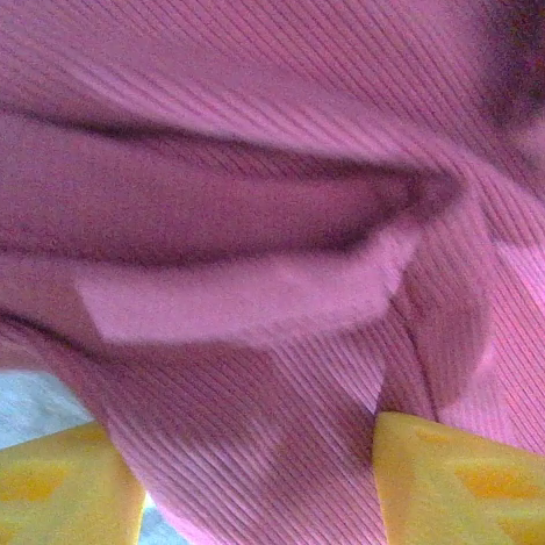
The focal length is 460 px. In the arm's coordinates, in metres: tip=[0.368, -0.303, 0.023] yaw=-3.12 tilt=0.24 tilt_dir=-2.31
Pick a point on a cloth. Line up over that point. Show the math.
Cloth: at (269, 216)
Where the gripper would land: (261, 438)
Offset right in the picture ≈ 0.001 m
Offset up in the picture ≈ 0.046 m
Picture right, in the arm's axes = (cos(yaw), sin(yaw)) = (cos(-3.12), sin(-3.12)) = (-1.000, -0.022)
Picture up, in the arm's axes = (-sin(yaw), cos(yaw)) = (0.022, -1.000)
Move = offset right · picture right + offset up · picture up = 0.001 · (-1.000, -0.022) + 0.046 · (0.022, -1.000) = (0.000, -0.046) m
New position = tip + move = (0.368, -0.303) + (0.000, -0.046) = (0.368, -0.349) m
Length of the move = √(0.000² + (-0.046)²) = 0.046 m
Lined up already (within 0.02 m)? 0.046 ≥ 0.02, so no
